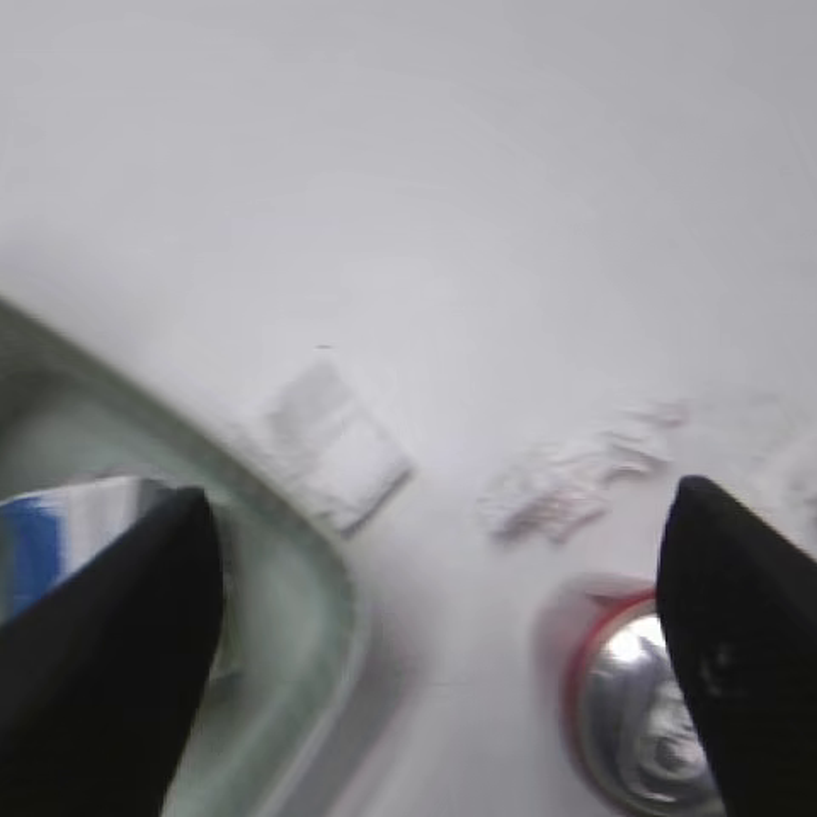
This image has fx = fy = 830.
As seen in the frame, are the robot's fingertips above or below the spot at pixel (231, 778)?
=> Above.
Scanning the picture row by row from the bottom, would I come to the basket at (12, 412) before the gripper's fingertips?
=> No.
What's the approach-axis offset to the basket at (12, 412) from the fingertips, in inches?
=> 9 in.
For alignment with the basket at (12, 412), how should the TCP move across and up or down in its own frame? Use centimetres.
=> 18 cm left and 9 cm down.
